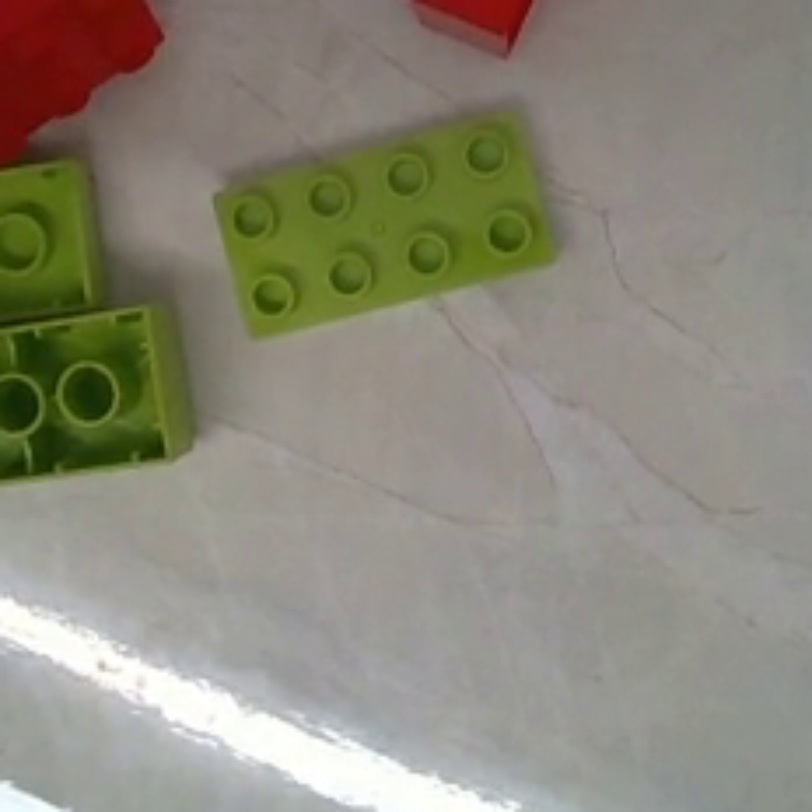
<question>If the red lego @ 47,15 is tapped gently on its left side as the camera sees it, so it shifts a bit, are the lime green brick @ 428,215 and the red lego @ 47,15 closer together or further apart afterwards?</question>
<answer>closer together</answer>
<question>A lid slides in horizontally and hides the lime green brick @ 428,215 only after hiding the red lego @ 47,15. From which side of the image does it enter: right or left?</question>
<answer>left</answer>
